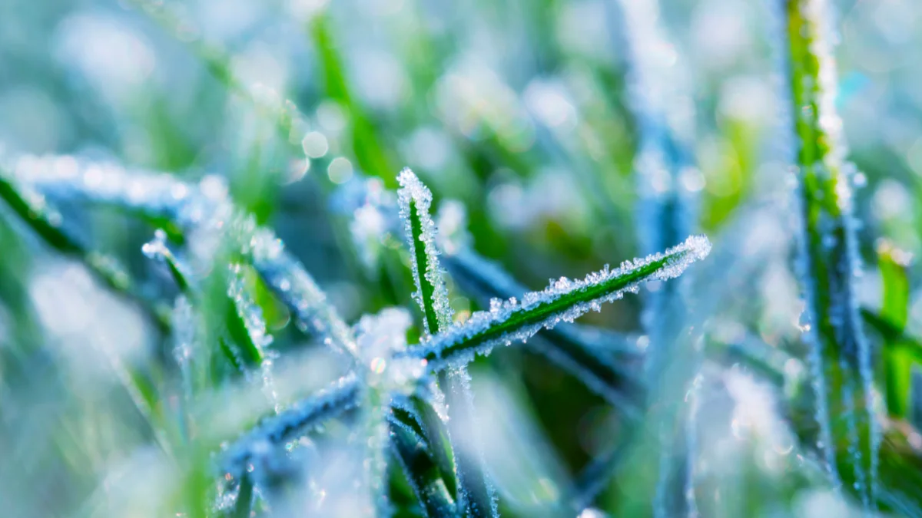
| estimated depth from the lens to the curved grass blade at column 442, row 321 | 113 mm |
